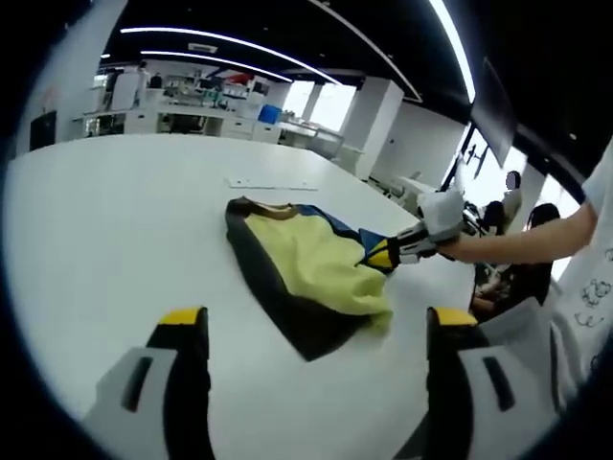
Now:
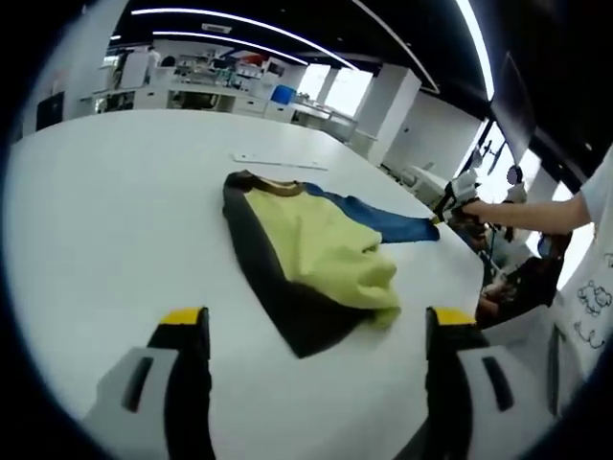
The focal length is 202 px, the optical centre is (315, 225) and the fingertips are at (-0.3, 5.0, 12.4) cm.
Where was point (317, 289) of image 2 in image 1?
[317, 301]
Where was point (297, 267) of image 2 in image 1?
[298, 283]
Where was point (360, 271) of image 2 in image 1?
[354, 283]
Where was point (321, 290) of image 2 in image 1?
[321, 301]
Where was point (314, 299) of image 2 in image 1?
[316, 309]
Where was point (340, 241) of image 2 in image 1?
[333, 257]
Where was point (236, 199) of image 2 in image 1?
[237, 225]
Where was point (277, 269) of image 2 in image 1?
[280, 286]
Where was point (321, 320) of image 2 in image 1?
[324, 326]
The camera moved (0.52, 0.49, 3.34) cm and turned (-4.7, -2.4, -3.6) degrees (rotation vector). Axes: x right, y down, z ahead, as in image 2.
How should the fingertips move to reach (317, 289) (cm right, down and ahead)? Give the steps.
Same point in image 1: (317, 301)
Lens distortion: small
With the camera's turn undone = (317, 301) rotated by (4.7, 2.4, 3.6) degrees = (321, 283)
Parallax in y = 283 - 289 = -6 px, too small to triangulate
Depth by eye: about 20.1 cm
Right of the camera: about 0.2 cm
Down from the camera: about 6.6 cm
Offset = (right, down, depth) - fingertips = (0.2, 6.6, 20.1) - (-0.3, 5.0, 12.4) = (0.5, 1.6, 7.7) cm
Between the fingers? no
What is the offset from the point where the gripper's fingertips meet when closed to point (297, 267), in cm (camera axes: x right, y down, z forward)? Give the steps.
Same point in image 1: (298, 283)
Lens distortion: small
With the camera's turn undone = (298, 283) rotated by (4.7, 2.4, 3.6) degrees = (304, 264)
Parallax in x = 304 - 297 = 7 px, too small to triangulate
Depth by eye: about 22.2 cm
Right of the camera = (x - centre x) * depth / focal length = (297 - 315) * 22.2 / 202 = -2.0 cm
Down from the camera = (y - centre y) * depth / focal length = (267 - 225) * 22.2 / 202 = 4.6 cm
Offset = (right, down, depth) - fingertips = (-2.0, 4.6, 22.2) - (-0.3, 5.0, 12.4) = (-1.7, -0.4, 9.8) cm
Between the fingers? no
